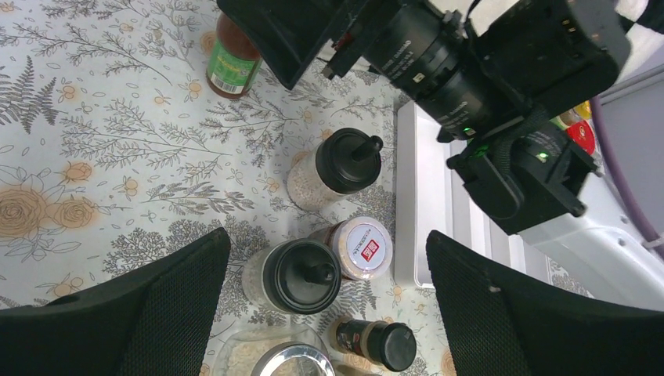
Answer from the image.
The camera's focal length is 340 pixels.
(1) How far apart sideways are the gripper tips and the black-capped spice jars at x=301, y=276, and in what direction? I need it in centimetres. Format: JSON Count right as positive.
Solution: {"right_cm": -2.3}
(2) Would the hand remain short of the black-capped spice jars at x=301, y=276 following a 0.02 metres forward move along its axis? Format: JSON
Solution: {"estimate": true}
